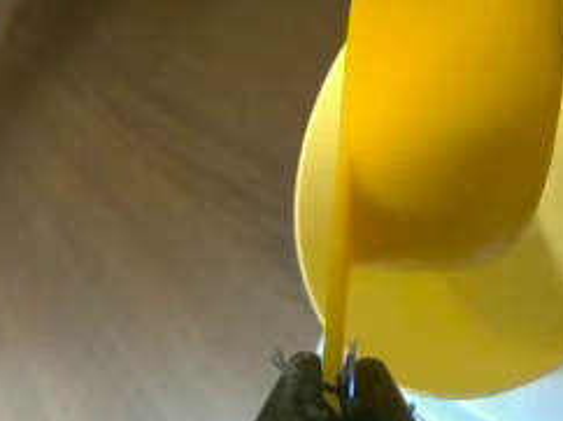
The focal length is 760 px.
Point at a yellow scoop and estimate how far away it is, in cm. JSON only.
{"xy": [454, 68], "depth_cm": 9.7}
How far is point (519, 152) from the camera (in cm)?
9.9
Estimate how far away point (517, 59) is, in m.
0.098
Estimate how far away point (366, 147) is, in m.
0.096
